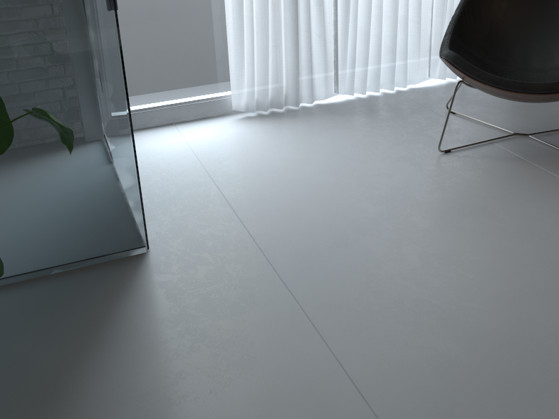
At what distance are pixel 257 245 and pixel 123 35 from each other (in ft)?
4.84

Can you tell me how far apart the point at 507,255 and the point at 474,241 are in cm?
12

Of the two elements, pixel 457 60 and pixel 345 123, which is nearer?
pixel 457 60

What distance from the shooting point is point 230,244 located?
7.30 feet

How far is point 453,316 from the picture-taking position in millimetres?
1846

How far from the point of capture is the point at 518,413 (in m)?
1.53

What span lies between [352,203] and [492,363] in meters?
0.92

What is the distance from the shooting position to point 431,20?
352 cm

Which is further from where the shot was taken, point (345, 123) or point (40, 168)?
point (345, 123)

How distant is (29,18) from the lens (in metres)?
1.73

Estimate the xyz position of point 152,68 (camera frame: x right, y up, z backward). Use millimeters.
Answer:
(-656, 727, -3183)

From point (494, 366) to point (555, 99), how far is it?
134 centimetres

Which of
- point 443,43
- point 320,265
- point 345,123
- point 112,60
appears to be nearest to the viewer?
point 112,60

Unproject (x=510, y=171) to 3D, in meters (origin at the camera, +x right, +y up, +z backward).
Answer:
(0.97, 0.16, -2.64)

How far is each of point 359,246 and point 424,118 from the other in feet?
4.23

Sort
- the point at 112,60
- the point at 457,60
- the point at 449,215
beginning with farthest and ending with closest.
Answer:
the point at 457,60
the point at 449,215
the point at 112,60

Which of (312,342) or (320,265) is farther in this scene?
(320,265)

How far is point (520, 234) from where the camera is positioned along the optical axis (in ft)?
7.26

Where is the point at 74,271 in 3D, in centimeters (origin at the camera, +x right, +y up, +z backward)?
(-68, -20, -211)

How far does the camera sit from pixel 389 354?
1.72 m

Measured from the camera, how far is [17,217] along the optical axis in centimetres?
198

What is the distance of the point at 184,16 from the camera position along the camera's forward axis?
3.12 meters

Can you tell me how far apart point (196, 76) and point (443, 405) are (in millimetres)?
2246
